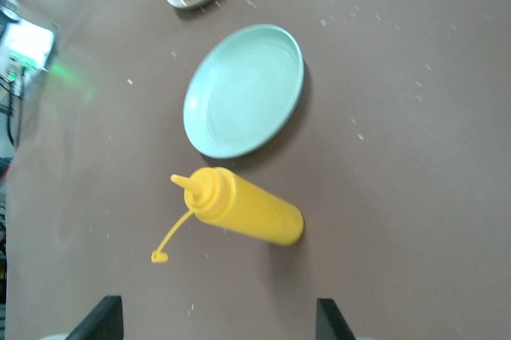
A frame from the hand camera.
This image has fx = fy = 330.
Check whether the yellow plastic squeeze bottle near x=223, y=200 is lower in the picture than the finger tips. No
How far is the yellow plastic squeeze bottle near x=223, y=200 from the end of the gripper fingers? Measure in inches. About 4 in
